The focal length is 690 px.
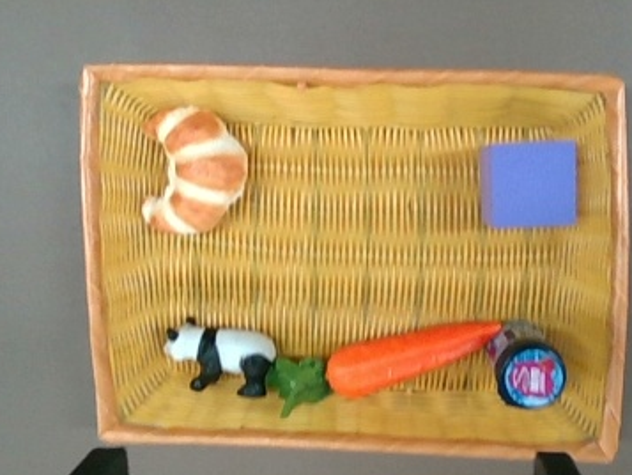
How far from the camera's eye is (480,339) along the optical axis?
53.4cm

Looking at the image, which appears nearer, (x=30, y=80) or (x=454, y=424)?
(x=454, y=424)

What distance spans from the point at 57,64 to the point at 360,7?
0.253 metres

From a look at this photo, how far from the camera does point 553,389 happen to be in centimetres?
46.7

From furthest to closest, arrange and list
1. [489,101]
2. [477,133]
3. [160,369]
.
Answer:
[160,369] > [477,133] > [489,101]

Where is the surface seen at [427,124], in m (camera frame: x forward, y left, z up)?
(0.538, -0.089, 0.089)

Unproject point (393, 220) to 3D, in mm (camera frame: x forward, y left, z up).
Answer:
(555, -64, 14)

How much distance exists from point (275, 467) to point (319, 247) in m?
0.193

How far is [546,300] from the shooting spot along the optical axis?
544mm

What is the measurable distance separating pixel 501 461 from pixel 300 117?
330mm

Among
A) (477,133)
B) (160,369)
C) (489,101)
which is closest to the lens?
(489,101)

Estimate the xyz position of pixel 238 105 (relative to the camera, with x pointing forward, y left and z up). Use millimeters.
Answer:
(538, 59, 102)

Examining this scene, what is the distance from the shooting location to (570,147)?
1.553 feet

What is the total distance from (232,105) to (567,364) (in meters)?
0.334

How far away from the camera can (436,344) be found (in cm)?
53.6

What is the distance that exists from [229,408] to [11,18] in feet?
1.195

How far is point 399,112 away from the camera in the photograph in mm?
524

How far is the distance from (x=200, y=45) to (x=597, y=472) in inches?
19.01

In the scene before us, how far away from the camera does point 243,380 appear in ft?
1.883

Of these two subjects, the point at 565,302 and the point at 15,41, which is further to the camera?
the point at 15,41

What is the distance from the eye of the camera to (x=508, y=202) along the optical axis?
0.482 meters

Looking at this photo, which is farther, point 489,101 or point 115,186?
point 115,186

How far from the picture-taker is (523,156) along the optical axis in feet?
1.568
